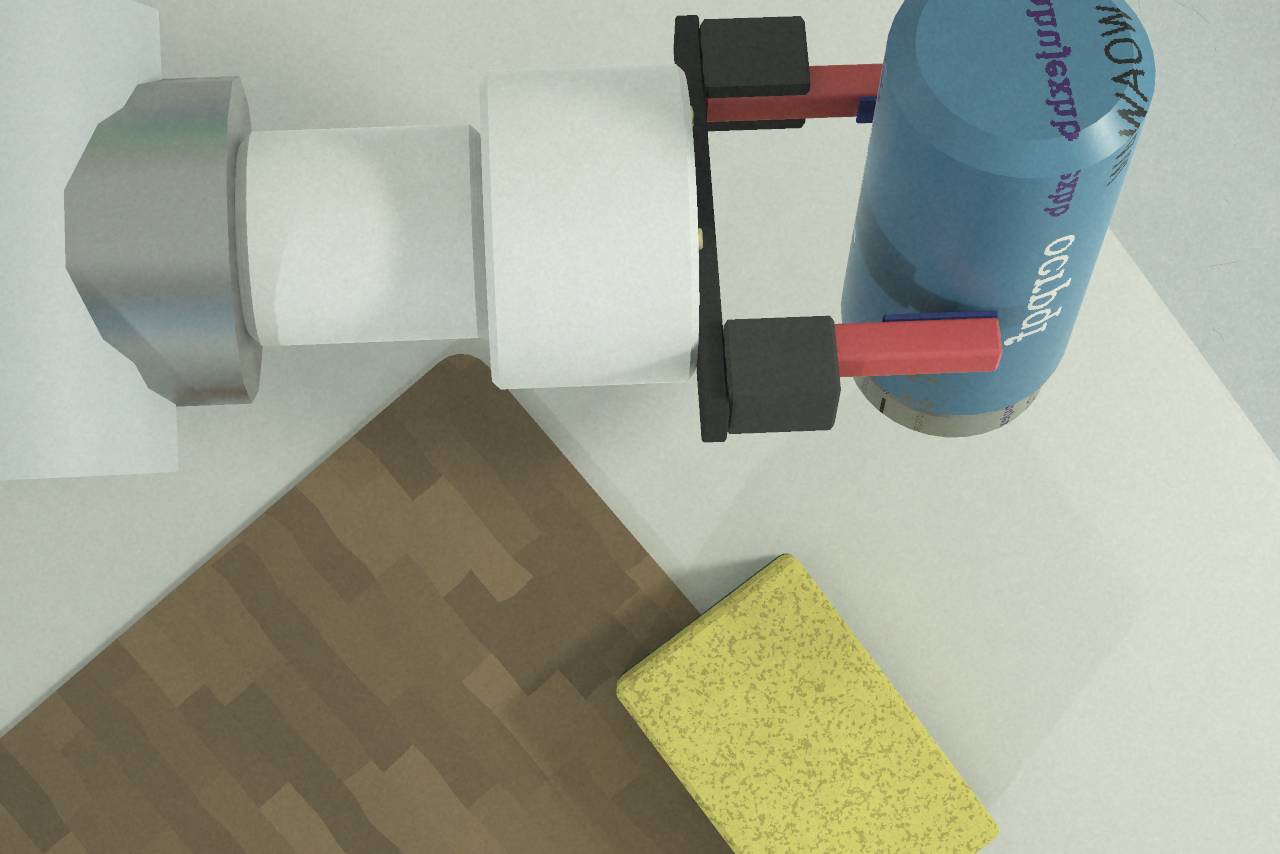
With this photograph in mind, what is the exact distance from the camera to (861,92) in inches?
26.15

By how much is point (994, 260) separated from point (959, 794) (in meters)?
0.22

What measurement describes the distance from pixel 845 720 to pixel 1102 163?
0.793ft

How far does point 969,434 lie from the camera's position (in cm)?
70.4

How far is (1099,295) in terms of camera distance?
81.3 cm

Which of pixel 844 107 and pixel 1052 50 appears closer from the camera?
pixel 1052 50

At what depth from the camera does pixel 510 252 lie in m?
0.61

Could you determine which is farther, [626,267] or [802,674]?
[802,674]

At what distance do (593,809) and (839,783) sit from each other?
80 mm

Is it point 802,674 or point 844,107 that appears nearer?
point 844,107

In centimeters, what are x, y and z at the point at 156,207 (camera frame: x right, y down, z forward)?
(-11.0, -5.0, 60.9)

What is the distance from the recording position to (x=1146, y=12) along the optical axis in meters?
1.49

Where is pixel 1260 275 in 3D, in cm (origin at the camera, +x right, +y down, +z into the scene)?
(34.5, -8.4, 148.6)

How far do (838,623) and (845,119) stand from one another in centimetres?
15.5

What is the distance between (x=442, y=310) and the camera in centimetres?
63.3

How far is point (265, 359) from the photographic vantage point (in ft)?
2.67

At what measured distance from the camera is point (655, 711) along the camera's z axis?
77.8 cm

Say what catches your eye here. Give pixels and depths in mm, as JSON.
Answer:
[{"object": "jar", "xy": [993, 187], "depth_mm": 589}]
